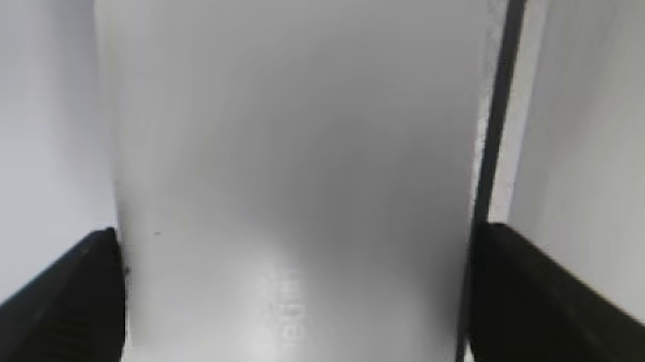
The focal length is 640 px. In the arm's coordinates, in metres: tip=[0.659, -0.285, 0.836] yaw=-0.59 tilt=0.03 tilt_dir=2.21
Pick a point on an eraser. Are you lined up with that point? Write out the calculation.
Eraser: pixel (292, 173)
Going straight down, the gripper lands at: (295, 269)
Error right in the image ≈ 0.000 m
Error up in the image ≈ 0.023 m
Image right, in the arm's axes = (cos(yaw), sin(yaw)) = (cos(-0.59), sin(-0.59)) = (0.831, -0.556)
Image up, in the arm's axes = (-sin(yaw), cos(yaw)) = (0.556, 0.831)
Move = error right × image right + error up × image up = 0.000 × (0.831, -0.556) + 0.023 × (0.556, 0.831) = (0.013, 0.019) m
New position = tip + move = (0.659, -0.285) + (0.013, 0.019) = (0.672, -0.266) m
Distance to move = √(0.013² + 0.019²) = 0.023 m
Lined up (within 0.02 m)? 0.023 ≥ 0.02, so no
